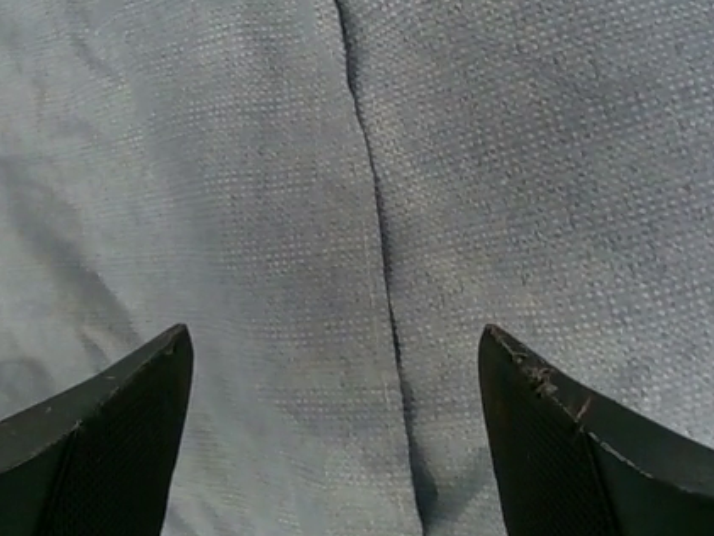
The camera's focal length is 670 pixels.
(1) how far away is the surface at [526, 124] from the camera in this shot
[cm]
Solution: It's 21.8 centimeters away.
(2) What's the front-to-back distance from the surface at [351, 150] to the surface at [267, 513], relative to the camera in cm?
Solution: The surface at [267, 513] sits 4.7 centimeters further back.
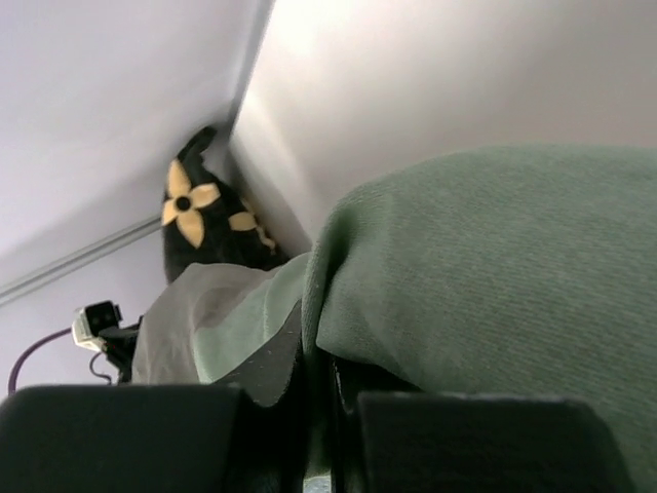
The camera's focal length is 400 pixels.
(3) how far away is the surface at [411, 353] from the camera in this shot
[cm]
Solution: It's 8.5 centimeters away.
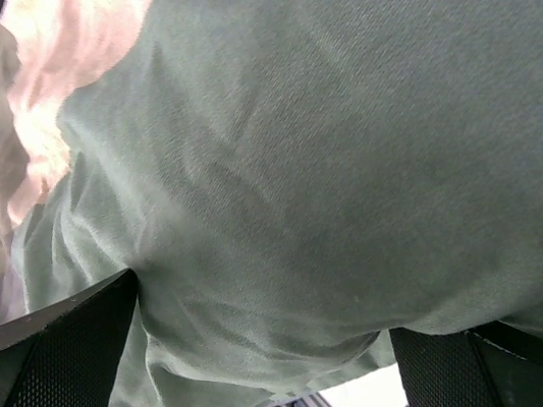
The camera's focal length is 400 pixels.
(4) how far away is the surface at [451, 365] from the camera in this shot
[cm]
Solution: It's 9.4 centimeters away.
